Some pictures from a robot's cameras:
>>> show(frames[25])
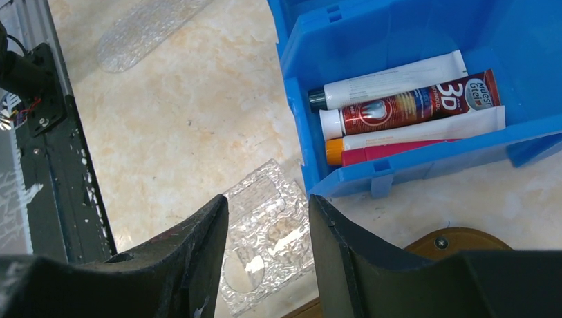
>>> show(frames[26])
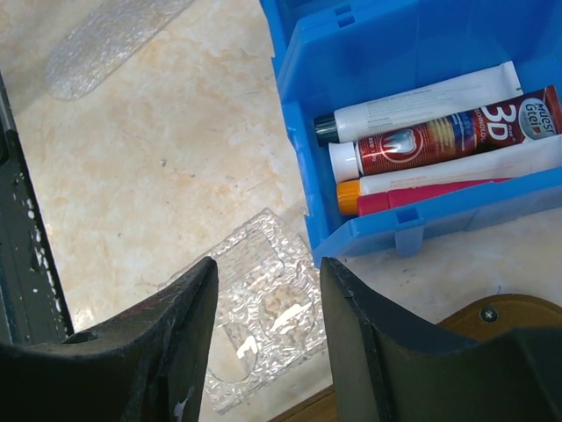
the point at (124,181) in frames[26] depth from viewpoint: 42.0 centimetres
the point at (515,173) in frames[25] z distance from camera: 28.7 centimetres
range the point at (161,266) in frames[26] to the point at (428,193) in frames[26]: 25.5 centimetres
